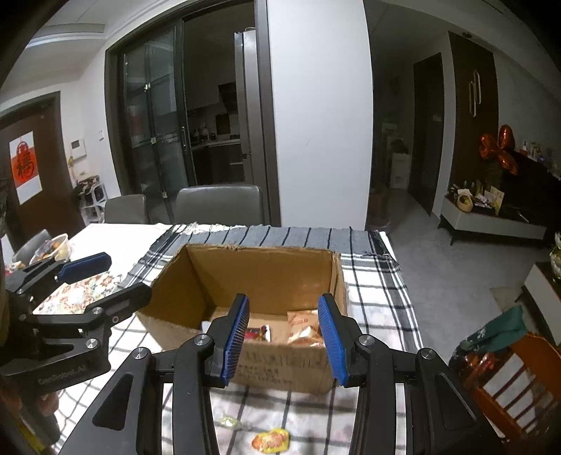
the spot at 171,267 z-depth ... 281 millimetres
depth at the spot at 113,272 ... 503 millimetres
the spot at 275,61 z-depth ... 951 millimetres
